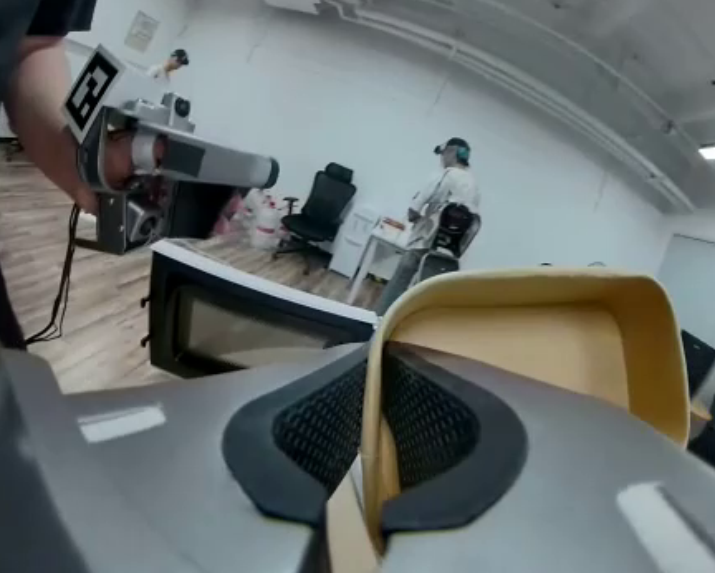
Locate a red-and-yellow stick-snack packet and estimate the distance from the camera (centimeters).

I'd need a view that shows the red-and-yellow stick-snack packet, and this one doesn't.

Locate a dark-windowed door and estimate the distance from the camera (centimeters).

(250, 308), 38 centimeters

